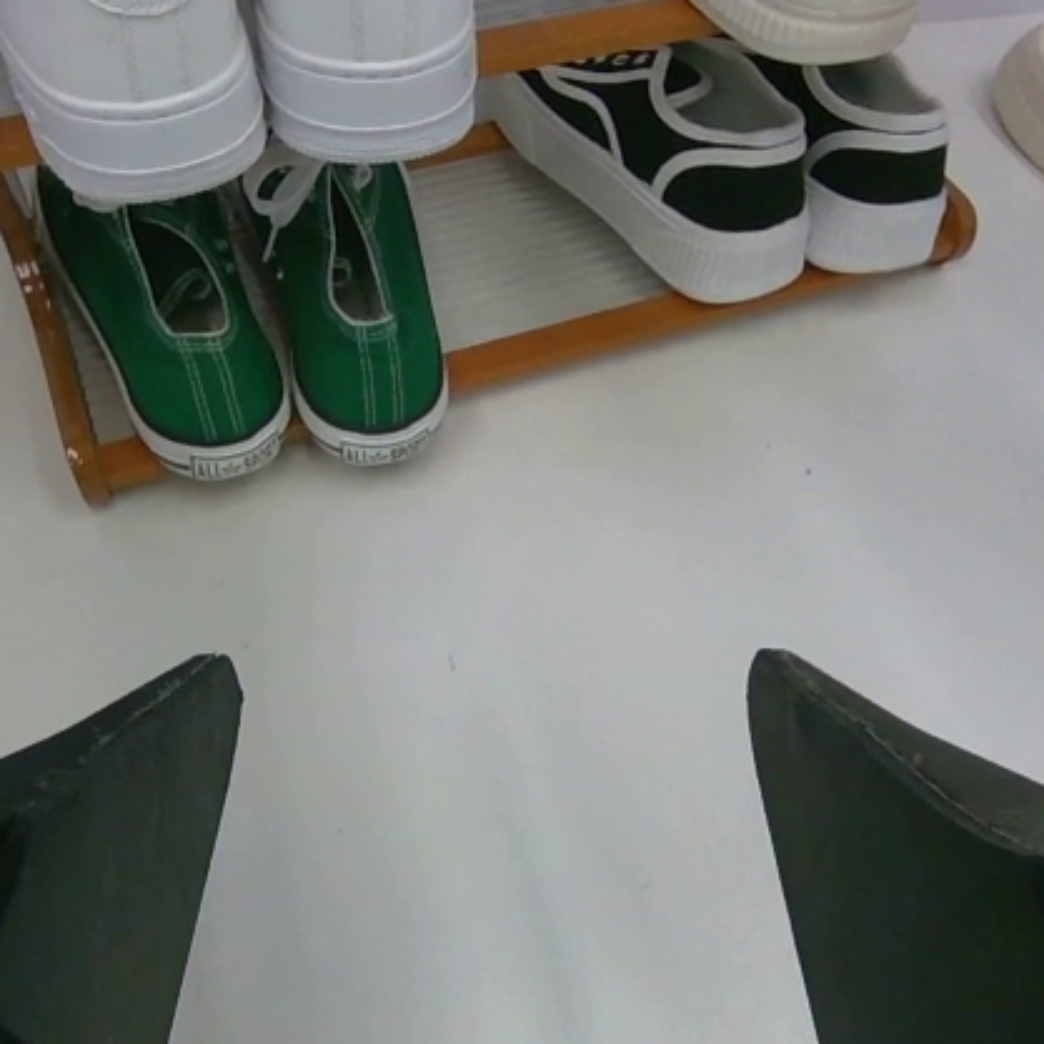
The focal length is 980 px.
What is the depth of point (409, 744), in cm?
39.1
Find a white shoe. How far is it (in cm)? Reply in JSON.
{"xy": [802, 6], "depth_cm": 36.7}
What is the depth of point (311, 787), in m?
0.380
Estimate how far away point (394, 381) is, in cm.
39.8
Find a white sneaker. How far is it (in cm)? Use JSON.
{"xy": [128, 61], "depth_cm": 28.3}
